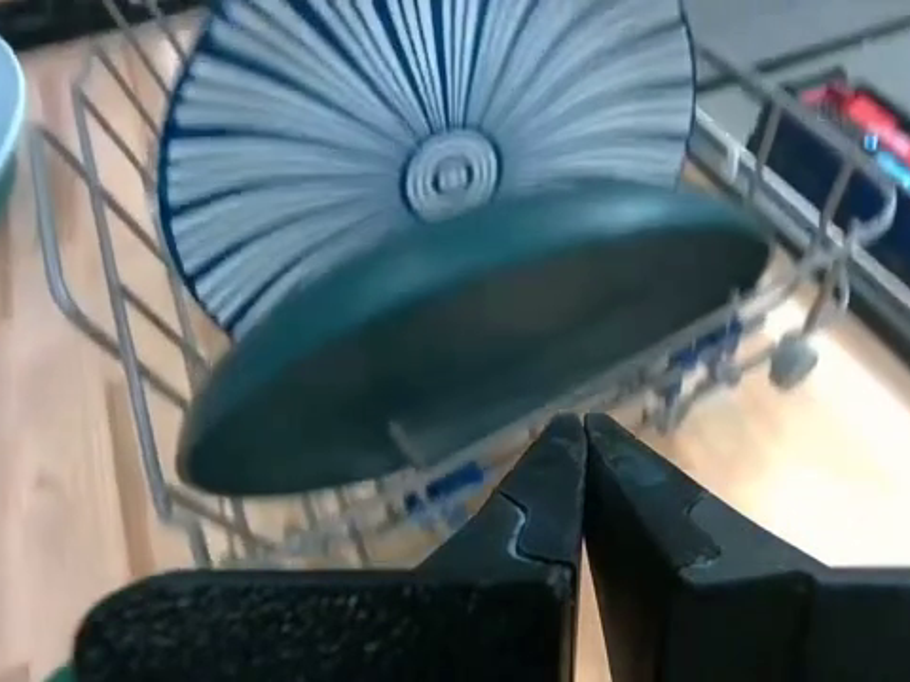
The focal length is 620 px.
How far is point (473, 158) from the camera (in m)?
0.253
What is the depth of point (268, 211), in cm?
21.8
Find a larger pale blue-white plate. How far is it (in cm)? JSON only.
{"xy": [374, 112], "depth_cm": 21.9}
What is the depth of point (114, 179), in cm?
44.8
